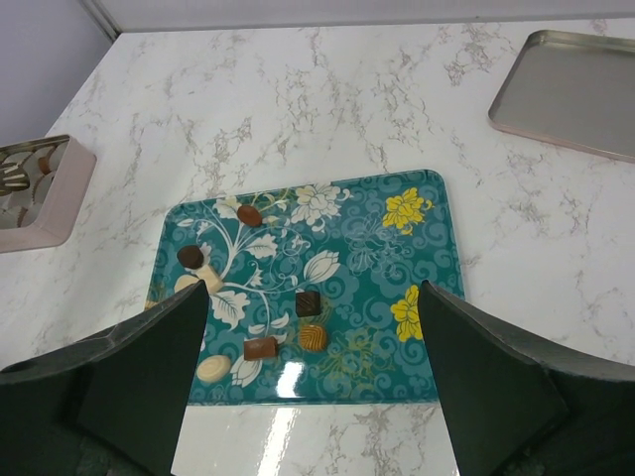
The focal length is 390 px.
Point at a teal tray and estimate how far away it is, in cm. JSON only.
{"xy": [360, 242], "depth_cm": 46.1}
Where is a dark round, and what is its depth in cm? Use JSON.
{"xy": [190, 257], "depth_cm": 49.0}
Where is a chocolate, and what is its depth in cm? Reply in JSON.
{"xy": [308, 301], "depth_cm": 42.8}
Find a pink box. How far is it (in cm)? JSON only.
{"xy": [45, 208], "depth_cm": 56.3}
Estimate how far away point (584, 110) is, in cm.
47.2
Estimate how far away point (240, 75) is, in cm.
67.6
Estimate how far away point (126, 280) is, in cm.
53.0
